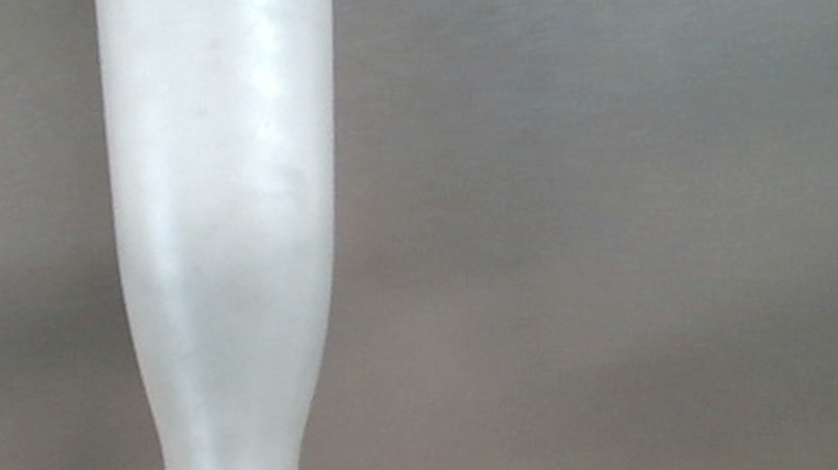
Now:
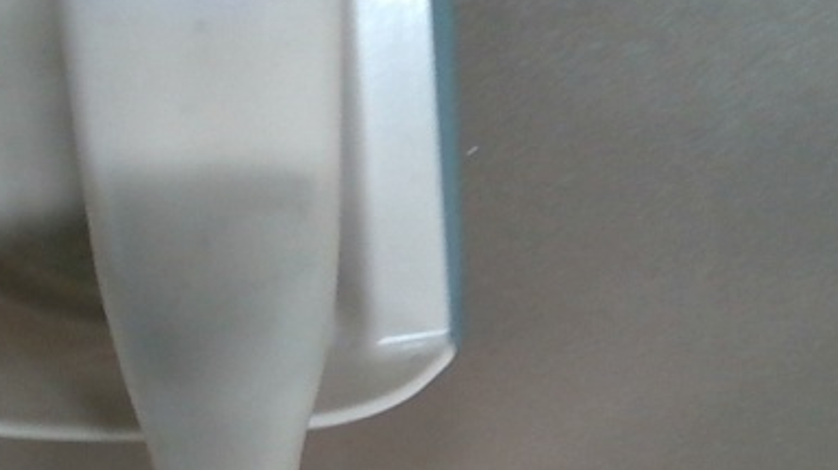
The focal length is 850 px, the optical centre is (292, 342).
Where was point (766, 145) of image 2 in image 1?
out of view
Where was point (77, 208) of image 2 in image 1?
out of view
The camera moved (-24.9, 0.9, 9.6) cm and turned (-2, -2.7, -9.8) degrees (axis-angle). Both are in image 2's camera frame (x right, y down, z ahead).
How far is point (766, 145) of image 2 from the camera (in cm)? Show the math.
Same point in image 1: out of view, so can't triangulate
Depth ≈ 17.5 cm
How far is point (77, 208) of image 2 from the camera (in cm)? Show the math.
Same point in image 1: out of view, so can't triangulate
Depth ≈ 19.2 cm
